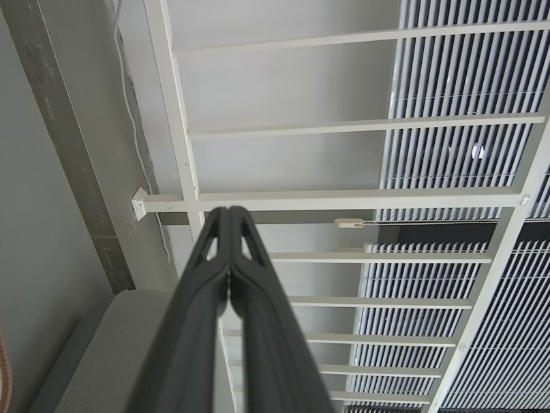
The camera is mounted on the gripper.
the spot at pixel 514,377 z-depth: 1.430 meters
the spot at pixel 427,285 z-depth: 1.125 meters
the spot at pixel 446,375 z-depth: 1.268 meters
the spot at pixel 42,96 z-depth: 0.574 meters
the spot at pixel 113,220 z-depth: 0.757 meters
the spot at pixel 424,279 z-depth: 1.113 meters
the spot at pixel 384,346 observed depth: 1.276 meters
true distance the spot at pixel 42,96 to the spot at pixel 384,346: 1.305 meters
